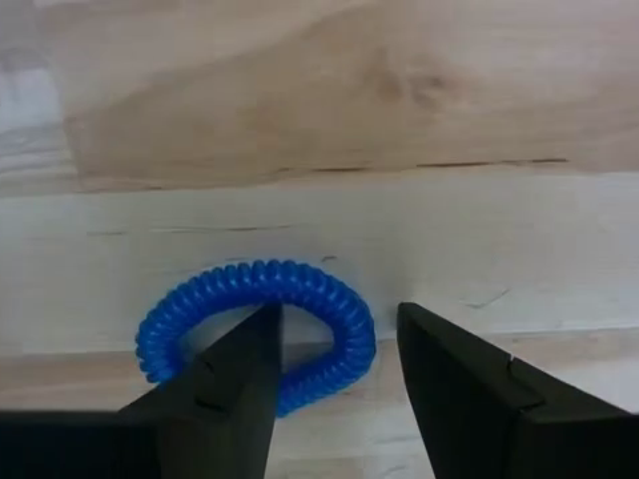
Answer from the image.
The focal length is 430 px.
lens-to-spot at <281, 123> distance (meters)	0.087
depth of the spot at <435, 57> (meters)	0.083
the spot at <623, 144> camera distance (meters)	0.094
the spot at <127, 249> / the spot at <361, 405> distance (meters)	0.080
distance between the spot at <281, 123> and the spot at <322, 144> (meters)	0.010
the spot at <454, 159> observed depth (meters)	0.093
